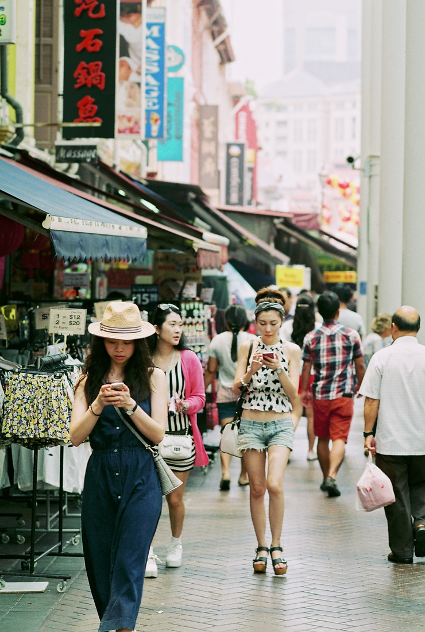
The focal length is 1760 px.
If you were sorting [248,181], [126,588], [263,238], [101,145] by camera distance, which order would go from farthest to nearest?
[248,181], [263,238], [101,145], [126,588]

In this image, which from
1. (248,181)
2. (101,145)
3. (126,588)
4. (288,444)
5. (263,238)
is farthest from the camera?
(248,181)

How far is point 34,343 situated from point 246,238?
22492mm

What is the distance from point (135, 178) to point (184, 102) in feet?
35.6

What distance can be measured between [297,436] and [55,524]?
11985 millimetres

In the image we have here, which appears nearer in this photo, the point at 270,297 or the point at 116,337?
the point at 116,337

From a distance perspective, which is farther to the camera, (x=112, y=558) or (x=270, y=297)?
(x=270, y=297)

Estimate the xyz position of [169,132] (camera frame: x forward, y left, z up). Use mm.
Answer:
(43691, 1064, 4562)

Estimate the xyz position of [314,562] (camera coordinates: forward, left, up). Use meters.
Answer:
(13.36, -0.78, -1.88)

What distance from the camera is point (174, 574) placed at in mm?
12776

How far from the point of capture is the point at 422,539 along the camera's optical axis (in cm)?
1333

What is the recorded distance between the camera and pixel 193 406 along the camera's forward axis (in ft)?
41.7

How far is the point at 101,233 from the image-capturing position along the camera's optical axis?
1534 cm

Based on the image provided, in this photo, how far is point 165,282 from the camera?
25.0 m

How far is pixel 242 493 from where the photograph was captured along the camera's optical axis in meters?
18.6

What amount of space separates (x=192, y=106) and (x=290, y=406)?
1831 inches

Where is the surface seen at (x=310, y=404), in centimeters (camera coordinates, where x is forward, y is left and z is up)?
(1970, -110, -99)

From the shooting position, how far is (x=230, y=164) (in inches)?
2395

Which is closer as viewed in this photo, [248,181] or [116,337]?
[116,337]

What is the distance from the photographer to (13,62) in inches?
1004

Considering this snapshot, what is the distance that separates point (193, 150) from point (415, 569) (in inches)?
1930

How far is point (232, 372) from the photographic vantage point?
18.8m

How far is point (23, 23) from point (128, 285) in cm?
526
